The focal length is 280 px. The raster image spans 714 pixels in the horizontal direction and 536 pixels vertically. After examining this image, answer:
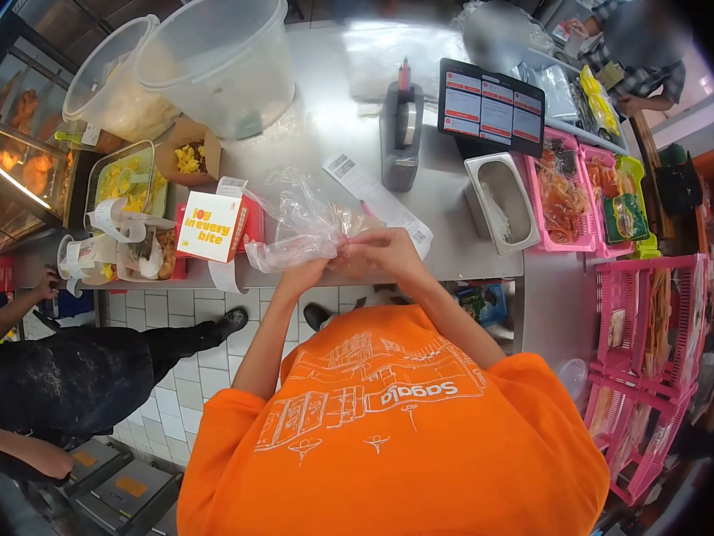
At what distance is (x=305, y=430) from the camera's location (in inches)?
8.17

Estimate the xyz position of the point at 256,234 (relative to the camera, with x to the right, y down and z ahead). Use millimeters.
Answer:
(-180, -60, 471)

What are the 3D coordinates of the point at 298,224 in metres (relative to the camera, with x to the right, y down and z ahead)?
(-0.080, -0.060, 0.370)

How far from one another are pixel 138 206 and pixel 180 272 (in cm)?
21.5

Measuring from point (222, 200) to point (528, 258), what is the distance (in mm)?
611

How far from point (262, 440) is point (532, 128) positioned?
685 mm

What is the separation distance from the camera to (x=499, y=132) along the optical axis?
0.45 meters

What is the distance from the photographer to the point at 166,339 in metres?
0.96

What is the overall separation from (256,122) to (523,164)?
61.7 centimetres

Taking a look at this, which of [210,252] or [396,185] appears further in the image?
[396,185]

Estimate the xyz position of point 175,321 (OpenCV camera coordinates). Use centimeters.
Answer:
(-100.3, 30.3, 126.3)

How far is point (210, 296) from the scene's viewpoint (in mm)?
1297

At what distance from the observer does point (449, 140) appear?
573 millimetres

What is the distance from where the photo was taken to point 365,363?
0.31 m

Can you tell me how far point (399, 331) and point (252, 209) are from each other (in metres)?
0.32

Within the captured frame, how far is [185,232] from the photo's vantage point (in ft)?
1.30

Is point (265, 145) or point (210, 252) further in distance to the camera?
point (265, 145)

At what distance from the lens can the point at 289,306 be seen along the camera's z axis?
0.38 m

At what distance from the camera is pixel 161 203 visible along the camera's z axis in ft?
1.58

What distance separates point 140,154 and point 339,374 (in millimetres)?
674
